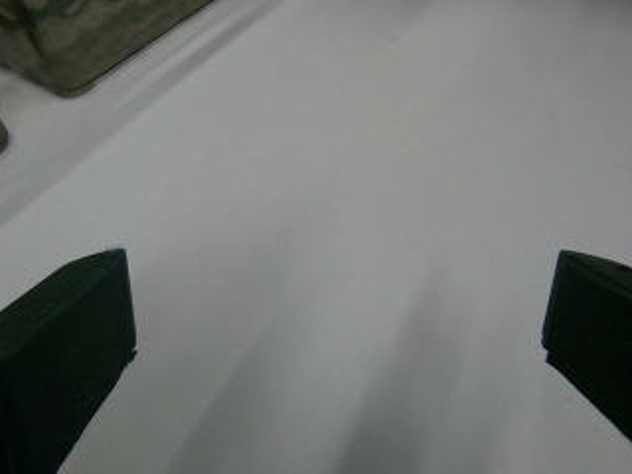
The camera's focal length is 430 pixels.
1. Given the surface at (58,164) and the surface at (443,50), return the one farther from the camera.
The surface at (443,50)
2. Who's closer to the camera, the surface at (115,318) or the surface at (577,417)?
The surface at (115,318)
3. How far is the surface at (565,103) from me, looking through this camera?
Roughly 22.7 cm
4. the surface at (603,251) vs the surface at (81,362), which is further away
The surface at (603,251)
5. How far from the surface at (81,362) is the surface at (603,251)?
Roughly 18.4 cm
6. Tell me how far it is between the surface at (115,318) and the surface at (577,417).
Roughly 13.4 cm
